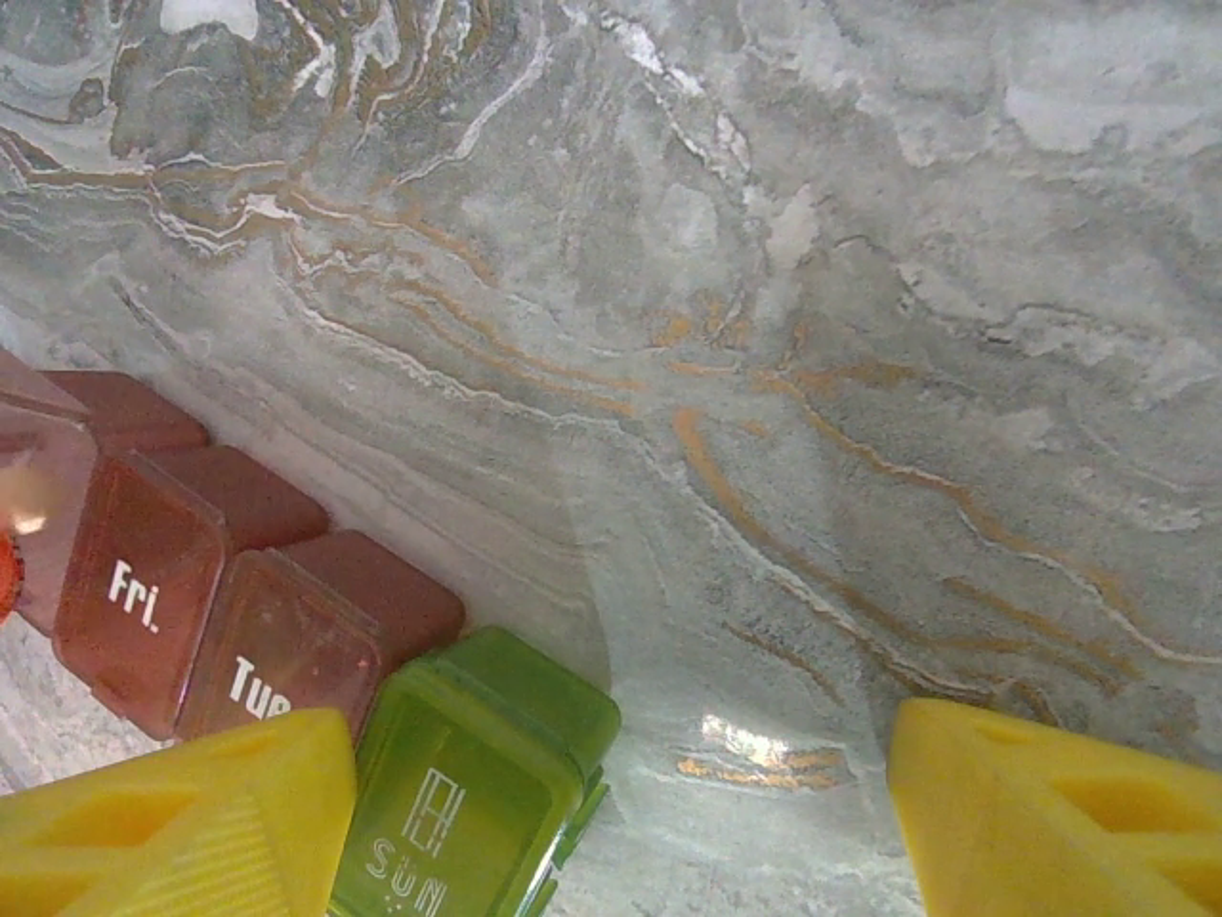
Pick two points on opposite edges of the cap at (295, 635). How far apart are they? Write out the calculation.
Actual size ≈ 3.5 cm
Edge pixels: (205, 635), (457, 635)
Size in the image = 457 - 205 = 252 px
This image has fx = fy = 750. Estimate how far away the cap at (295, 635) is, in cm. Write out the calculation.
Depth = focal length · actual size / size in the image = 750 · 3.5 / 252 = 10.4 cm
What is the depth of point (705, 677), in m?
0.103
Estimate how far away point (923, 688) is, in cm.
9.3
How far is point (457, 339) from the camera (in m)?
0.111
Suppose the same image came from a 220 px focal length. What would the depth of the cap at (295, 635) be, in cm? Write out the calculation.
Depth = focal length · actual size / size in the image = 220 · 3.5 / 252 = 3.1 cm
